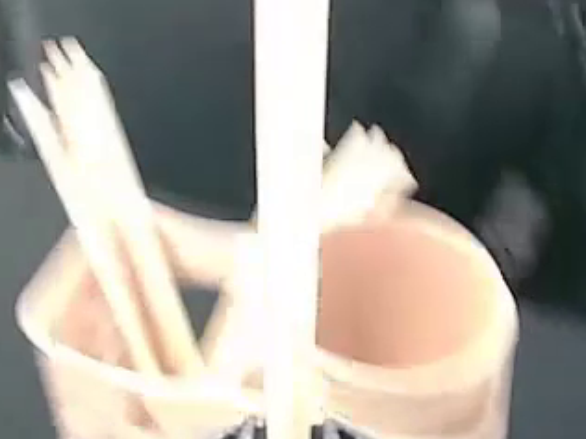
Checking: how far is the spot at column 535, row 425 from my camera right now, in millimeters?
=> 436 millimeters
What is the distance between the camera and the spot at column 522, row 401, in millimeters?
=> 448 millimeters
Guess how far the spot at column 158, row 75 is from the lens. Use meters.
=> 0.775 meters
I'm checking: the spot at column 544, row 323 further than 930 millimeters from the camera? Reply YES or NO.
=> NO
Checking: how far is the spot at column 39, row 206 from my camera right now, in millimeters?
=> 539 millimeters
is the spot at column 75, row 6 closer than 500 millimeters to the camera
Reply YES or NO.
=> NO
